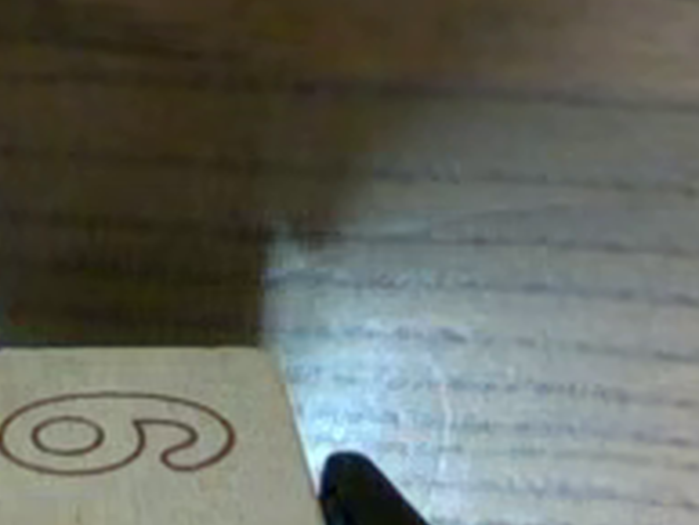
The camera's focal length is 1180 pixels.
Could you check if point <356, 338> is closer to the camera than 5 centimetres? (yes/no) No
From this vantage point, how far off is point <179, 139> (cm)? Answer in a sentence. Point <179, 139> has a depth from the camera of 10.9 centimetres.
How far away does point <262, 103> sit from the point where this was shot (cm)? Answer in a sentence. Looking through the camera, point <262, 103> is about 10.8 centimetres away.
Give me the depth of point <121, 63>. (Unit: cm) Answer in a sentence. Point <121, 63> sits 10.5 centimetres from the camera.
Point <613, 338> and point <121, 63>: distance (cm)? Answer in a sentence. The distance separating point <613, 338> and point <121, 63> is roughly 5.5 centimetres.
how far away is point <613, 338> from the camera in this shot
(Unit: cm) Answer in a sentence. In camera coordinates, point <613, 338> has a depth of 12.4 centimetres.
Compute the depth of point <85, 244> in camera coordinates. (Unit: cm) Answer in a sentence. The distance between the lens and point <85, 244> is 11.2 centimetres.
